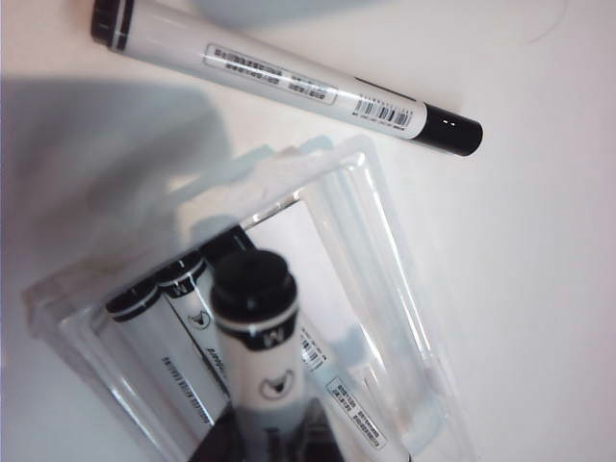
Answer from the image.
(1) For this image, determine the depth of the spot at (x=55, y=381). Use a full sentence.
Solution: Measured from the camera, the spot at (x=55, y=381) is 13.6 centimeters away.
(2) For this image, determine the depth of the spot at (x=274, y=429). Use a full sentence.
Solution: Measured from the camera, the spot at (x=274, y=429) is 8.0 centimeters away.
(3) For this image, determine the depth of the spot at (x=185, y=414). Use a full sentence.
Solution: Measured from the camera, the spot at (x=185, y=414) is 15.6 centimeters away.
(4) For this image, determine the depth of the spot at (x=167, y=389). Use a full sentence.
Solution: Measured from the camera, the spot at (x=167, y=389) is 14.9 centimeters away.
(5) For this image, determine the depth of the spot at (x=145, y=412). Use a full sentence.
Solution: Measured from the camera, the spot at (x=145, y=412) is 15.1 centimeters away.
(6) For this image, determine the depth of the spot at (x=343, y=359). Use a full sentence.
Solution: Measured from the camera, the spot at (x=343, y=359) is 18.8 centimeters away.
